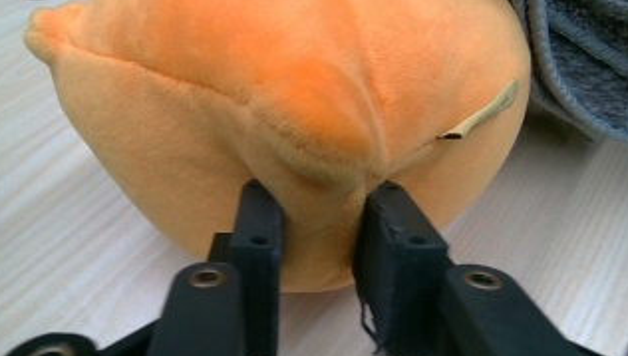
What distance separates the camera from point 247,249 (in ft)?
0.240

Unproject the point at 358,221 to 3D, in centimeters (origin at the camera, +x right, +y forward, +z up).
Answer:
(0.9, 9.4, -0.9)

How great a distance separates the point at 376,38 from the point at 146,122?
0.057 metres

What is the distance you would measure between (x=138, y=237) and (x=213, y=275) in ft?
0.377

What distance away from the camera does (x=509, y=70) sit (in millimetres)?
122

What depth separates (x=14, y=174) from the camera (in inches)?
7.55

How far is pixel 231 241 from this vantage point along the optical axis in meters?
0.074

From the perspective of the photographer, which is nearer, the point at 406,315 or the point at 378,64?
the point at 406,315

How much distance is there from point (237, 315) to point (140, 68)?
0.059 meters

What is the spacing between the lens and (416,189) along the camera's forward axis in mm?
103

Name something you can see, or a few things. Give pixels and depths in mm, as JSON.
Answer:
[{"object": "orange plush toy", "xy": [299, 80], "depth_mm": 81}]

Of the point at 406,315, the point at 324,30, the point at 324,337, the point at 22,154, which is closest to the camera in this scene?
the point at 406,315

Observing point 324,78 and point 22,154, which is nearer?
point 324,78

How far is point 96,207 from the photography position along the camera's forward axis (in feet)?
0.589

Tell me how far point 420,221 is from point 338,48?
44 millimetres

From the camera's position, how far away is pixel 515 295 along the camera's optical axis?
6.8 centimetres

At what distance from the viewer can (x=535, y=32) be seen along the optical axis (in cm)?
14.8

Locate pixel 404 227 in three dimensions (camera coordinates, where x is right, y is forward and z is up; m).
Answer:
(0.016, 0.080, -0.009)
